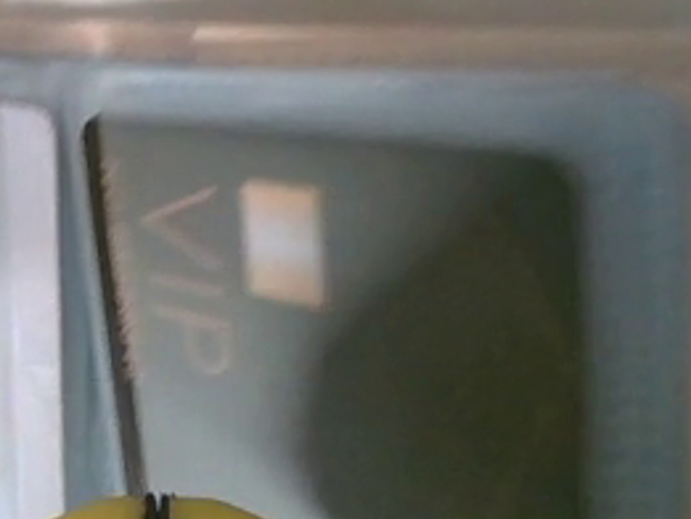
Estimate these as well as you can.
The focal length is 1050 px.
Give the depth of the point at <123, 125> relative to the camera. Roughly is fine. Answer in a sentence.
The estimated depth of the point at <123, 125> from the camera is 12 cm.
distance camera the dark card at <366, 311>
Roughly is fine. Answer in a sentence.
The z-distance from the camera to the dark card at <366, 311> is 10 cm.
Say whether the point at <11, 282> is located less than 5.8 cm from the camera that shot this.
nope
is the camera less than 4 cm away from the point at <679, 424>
nope
